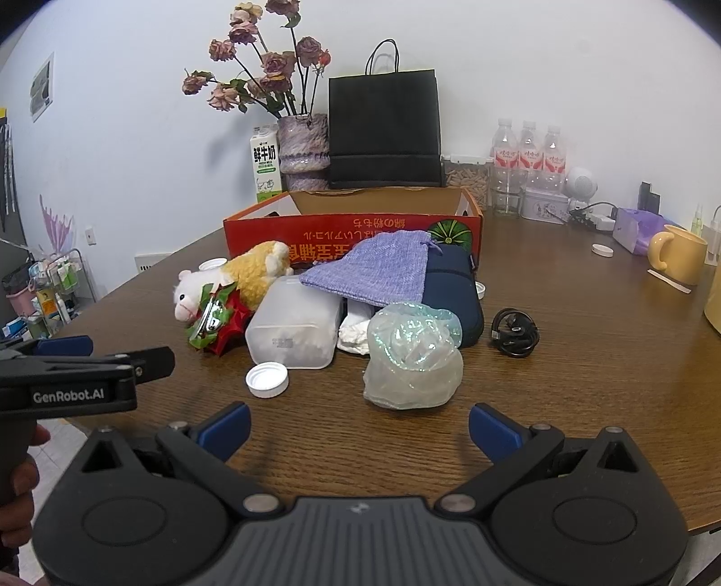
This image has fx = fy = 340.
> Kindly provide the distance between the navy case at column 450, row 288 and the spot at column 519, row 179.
21.9 in
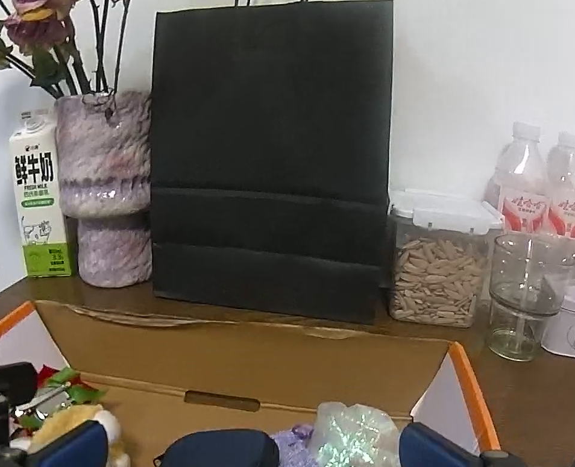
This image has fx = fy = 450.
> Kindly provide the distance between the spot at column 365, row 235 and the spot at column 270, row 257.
4.0 in
